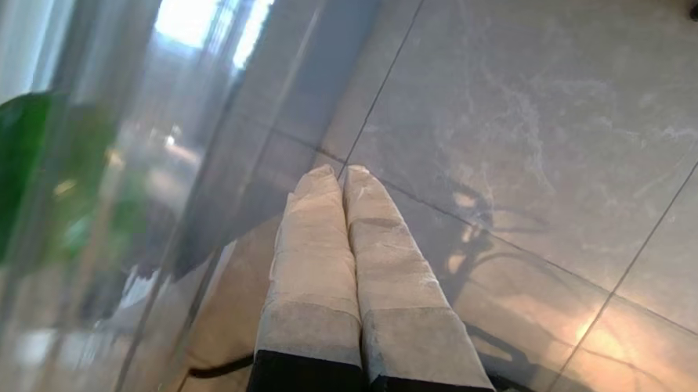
What's the camera's distance to the spot at (608, 26), in mm? No need to be exact.
around 1036 mm

Check whether the distance from the camera to the spot at (460, 206) exceeds 1800 mm.
no

depth from camera for the spot at (509, 384)
[mm] No need to be exact.
around 1159 mm

Need depth of the spot at (609, 96) from the camera. [mm] No need to be exact.
around 1047 mm

How far from the spot at (509, 384) is the spot at (505, 178), in mm? No need to be exact.
around 457 mm

I want to know how far the spot at (605, 197) is from the camera. [mm] No need to be exact.
around 1073 mm

Compute the depth of the spot at (505, 178) in camera coordinates. [mm] No need to be exact.
around 1097 mm

